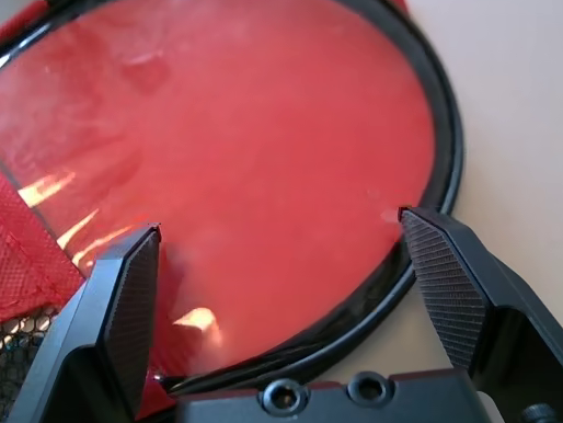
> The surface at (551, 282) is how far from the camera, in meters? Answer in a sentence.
Along the camera's viewing axis, the surface at (551, 282) is 0.137 meters out.
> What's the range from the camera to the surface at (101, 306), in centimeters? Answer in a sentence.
The surface at (101, 306) is at a depth of 8.1 centimeters.
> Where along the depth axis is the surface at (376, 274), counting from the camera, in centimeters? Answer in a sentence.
The camera is separated from the surface at (376, 274) by 12.2 centimeters.
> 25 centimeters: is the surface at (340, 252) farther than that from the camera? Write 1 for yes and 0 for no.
0
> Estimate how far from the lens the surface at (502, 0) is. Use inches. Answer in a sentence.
Measured from the camera, the surface at (502, 0) is 7.0 inches away.
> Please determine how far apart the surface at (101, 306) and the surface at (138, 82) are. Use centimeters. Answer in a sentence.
The 3D distance between the surface at (101, 306) and the surface at (138, 82) comes to 8.9 centimeters.
